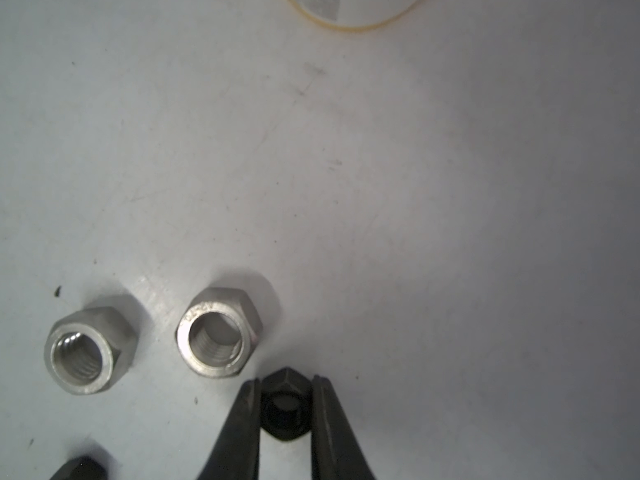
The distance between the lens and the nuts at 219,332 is 9 centimetres.
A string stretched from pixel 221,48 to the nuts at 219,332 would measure 9 centimetres.
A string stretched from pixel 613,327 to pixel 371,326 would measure 8 centimetres.
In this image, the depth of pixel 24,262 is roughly 9 centimetres.
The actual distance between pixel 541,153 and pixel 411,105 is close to 4 centimetres.
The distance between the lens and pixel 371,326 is 9 centimetres.
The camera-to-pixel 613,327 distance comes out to 10 centimetres.
